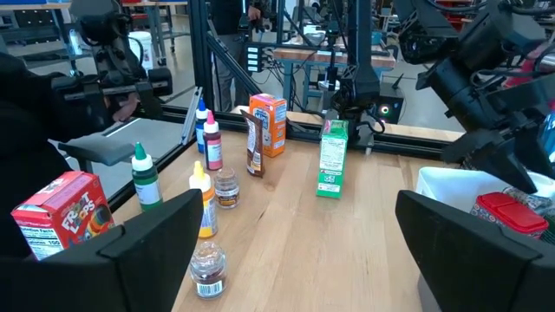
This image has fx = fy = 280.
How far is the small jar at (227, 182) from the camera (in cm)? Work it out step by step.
Physical span ~ 6.7 cm
Endpoints: (227, 167), (227, 208)
Apparent span = 208 - 167 = 41 px
Depth = focal length * physical span / apparent span = 280 * 6.7 / 41 = 45.8 cm
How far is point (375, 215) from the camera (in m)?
0.46
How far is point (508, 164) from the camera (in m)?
0.35
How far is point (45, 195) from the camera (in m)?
0.28
